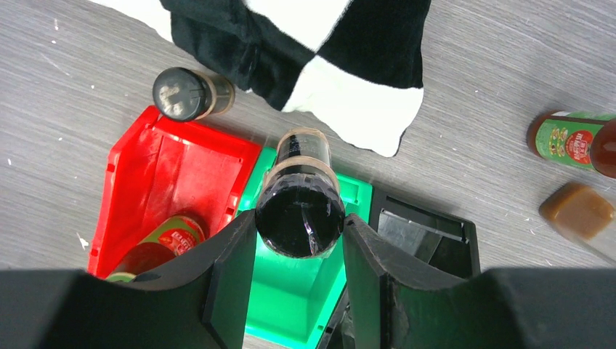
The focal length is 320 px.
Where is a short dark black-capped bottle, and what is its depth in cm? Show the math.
Position in the image: (193, 94)
Edge pixels: (187, 121), (198, 71)
Size in pixels = sqrt((198 - 187)^2 + (121 - 71)^2) = 51 px
Actual size: about 3.9 cm
Distance from the camera = focal length * actual size / size in pixels = 320 * 3.9 / 51 = 24.5 cm
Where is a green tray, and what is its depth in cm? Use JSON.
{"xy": [298, 285], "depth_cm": 39.1}
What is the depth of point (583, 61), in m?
0.321
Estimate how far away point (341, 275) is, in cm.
30.2
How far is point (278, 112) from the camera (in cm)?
34.0
